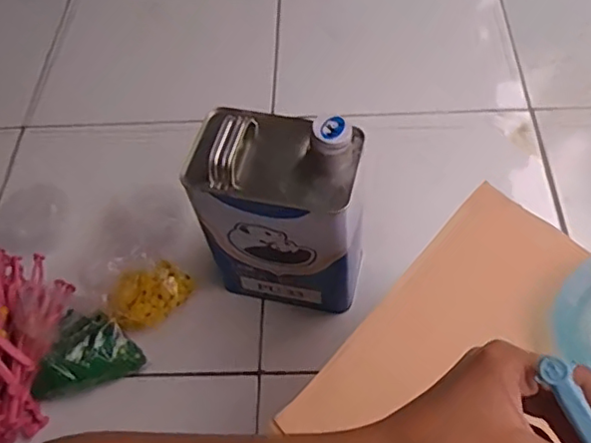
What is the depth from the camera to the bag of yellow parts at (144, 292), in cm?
73.7
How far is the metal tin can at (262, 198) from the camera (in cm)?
66.5
